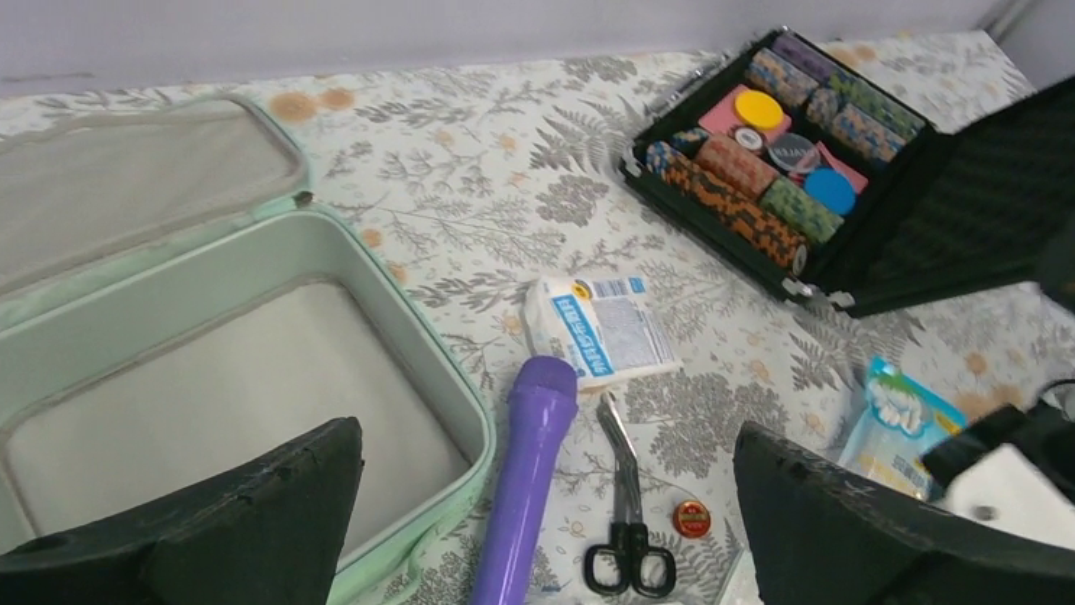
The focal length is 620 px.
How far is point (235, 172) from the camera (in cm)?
41.8
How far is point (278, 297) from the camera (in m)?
0.455
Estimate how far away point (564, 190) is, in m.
0.561
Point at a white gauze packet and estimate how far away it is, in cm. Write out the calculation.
Position in the image: (588, 317)
Edges: (530, 342), (653, 313)
Apparent size = √((653 − 530)² + (342 − 313)²) = 126 px
Real size ≈ 10.2 cm
Depth = focal length × real size ÷ apparent size = 620 × 10.2 ÷ 126 = 50.2 cm
